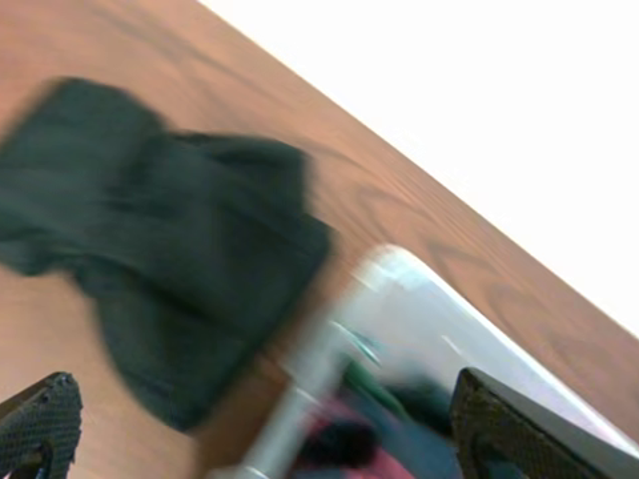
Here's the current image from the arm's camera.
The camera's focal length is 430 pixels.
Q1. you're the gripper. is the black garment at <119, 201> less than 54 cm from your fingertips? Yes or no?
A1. yes

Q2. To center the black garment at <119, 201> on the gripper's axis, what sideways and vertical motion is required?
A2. left 10.8 cm / down 5.0 cm

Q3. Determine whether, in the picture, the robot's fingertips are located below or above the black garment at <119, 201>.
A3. below

